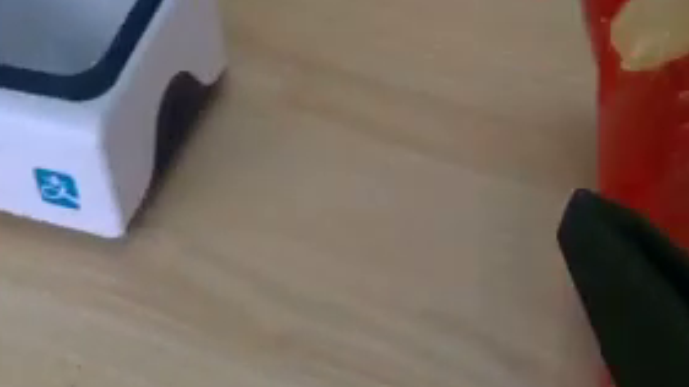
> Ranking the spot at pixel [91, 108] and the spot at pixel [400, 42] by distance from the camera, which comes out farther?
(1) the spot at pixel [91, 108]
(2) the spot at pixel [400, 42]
2
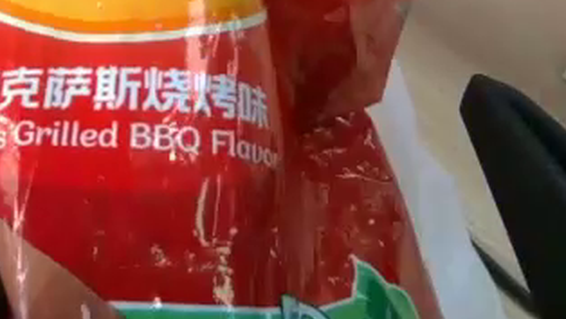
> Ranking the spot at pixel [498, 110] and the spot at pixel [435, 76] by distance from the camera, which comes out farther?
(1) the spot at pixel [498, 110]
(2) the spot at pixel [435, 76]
2
